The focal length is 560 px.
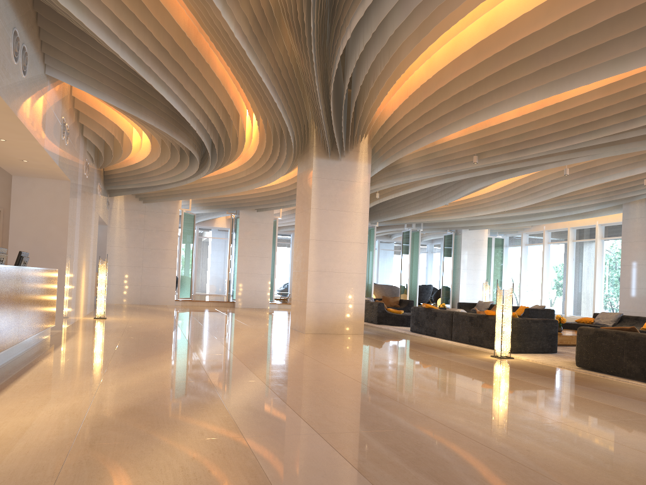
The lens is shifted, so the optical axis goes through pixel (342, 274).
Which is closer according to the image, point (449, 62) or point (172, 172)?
point (449, 62)

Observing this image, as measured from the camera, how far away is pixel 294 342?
940 cm

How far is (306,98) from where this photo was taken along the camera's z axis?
9.46 metres

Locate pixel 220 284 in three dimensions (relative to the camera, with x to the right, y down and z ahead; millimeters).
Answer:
(-6010, 476, 27583)

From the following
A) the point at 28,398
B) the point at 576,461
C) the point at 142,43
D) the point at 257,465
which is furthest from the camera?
the point at 142,43

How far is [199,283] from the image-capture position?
89.5 ft

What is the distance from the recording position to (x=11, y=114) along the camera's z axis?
18.9ft

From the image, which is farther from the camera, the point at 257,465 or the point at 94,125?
the point at 94,125

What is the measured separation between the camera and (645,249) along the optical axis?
1461cm

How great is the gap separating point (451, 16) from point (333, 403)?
442 centimetres

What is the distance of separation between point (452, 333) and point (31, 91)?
7.88 m

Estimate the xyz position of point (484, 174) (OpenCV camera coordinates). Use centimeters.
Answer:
(304, -215, 1201)

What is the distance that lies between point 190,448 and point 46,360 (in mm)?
3908

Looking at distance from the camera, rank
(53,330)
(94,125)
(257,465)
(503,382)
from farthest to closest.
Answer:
(94,125), (53,330), (503,382), (257,465)

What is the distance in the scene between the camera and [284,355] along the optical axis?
7716mm

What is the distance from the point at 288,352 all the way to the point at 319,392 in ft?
9.43

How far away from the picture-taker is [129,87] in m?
8.29

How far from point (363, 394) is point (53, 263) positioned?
699 centimetres

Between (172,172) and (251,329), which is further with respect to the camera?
(172,172)

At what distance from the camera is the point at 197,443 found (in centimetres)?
343

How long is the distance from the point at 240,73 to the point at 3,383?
4.94 metres

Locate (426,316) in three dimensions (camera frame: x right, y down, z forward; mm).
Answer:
(1781, 869, 11804)

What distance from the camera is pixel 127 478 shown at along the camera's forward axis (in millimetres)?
2780
